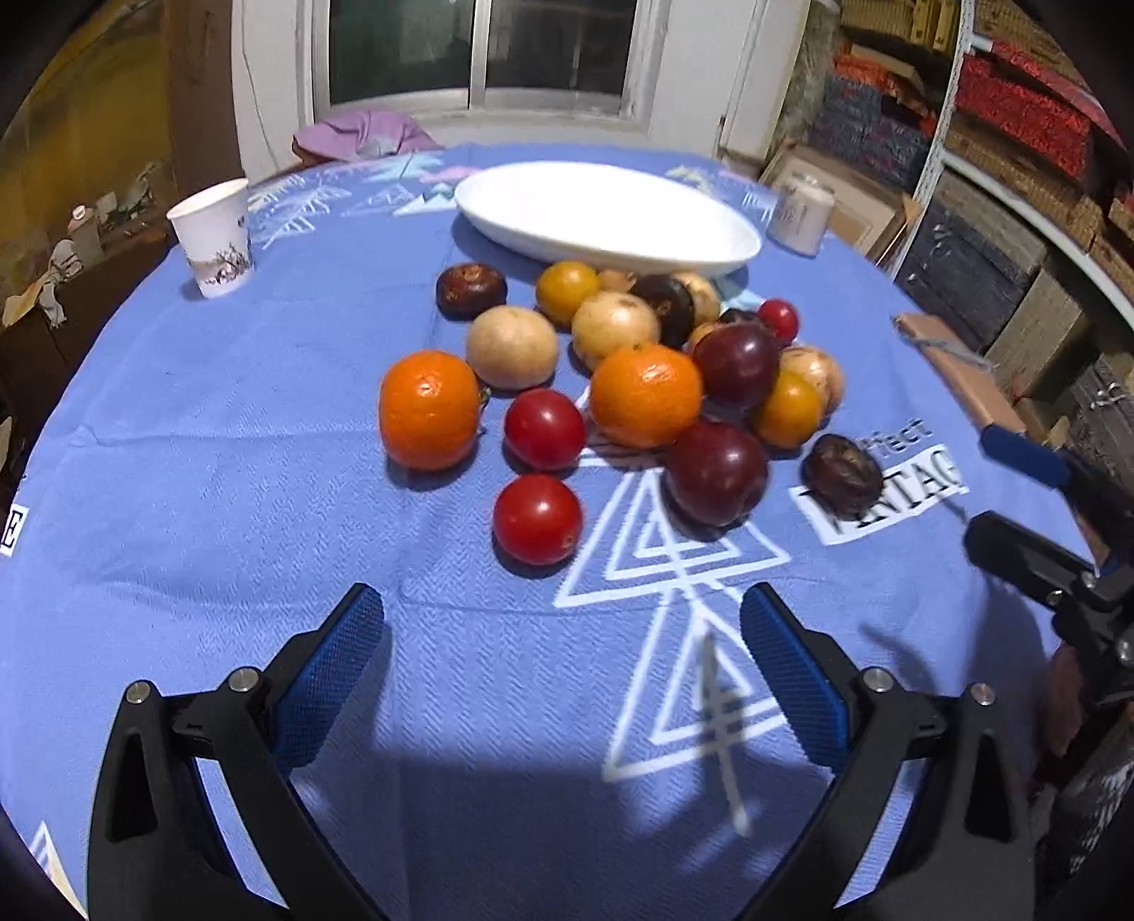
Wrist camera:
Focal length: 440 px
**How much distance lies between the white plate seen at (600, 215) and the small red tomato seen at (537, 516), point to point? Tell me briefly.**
Straight line: 33.2 centimeters.

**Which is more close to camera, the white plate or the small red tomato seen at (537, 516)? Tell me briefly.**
That's the small red tomato.

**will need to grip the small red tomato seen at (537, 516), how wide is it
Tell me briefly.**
2.9 centimeters wide.

